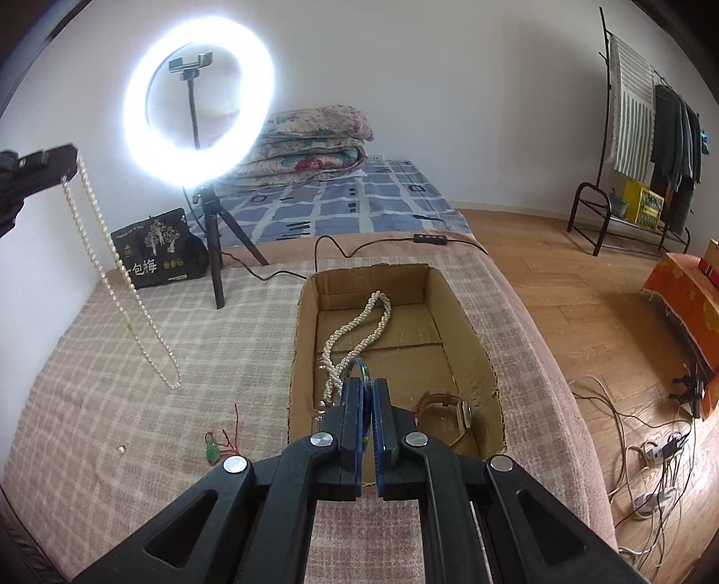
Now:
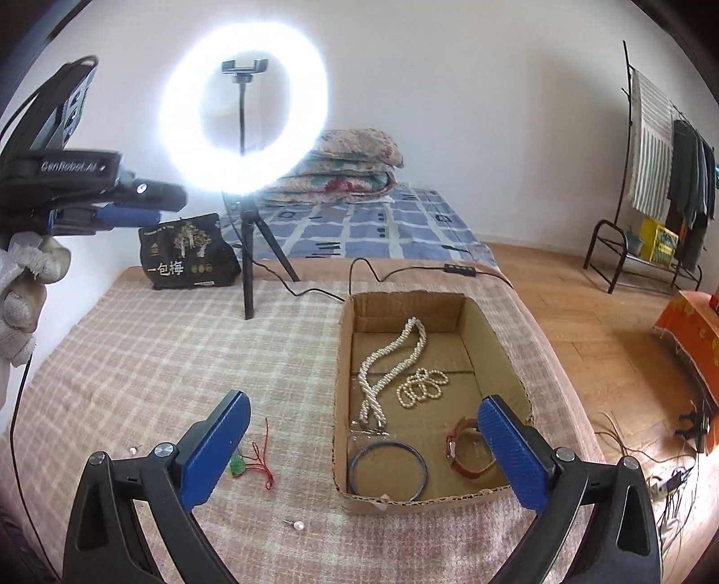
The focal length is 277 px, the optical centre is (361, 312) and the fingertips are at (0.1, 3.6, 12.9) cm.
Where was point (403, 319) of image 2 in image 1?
[367, 293]
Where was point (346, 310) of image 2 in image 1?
[306, 290]
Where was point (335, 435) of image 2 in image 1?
[291, 418]
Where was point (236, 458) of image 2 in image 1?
[211, 446]
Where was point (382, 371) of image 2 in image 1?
[346, 349]
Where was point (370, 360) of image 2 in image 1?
[334, 338]
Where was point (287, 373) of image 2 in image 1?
[255, 358]
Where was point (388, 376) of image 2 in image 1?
[351, 353]
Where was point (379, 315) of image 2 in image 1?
[343, 292]
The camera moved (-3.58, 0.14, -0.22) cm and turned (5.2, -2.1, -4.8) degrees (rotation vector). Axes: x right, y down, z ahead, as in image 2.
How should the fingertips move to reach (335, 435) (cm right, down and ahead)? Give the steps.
Same point in image 1: (291, 418)
Lens distortion: too large to triangulate
Depth: about 20.0 cm
Right of the camera: about -2.0 cm
Down from the camera: about 9.6 cm
Offset = (right, down, depth) - fingertips = (-2.0, 9.6, 20.0) - (0.1, 3.6, 12.9) = (-2.1, 6.0, 7.1) cm
Would the fingertips close on that exact spot? no
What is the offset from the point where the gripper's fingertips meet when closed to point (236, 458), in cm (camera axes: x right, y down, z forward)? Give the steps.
Same point in image 1: (211, 446)
Lens distortion: too large to triangulate
Depth: about 22.8 cm
Right of the camera: about -12.5 cm
Down from the camera: about 14.6 cm
Offset = (right, down, depth) - fingertips = (-12.5, 14.6, 22.8) - (0.1, 3.6, 12.9) = (-12.6, 11.0, 9.9) cm
Would the fingertips close on that exact spot? no
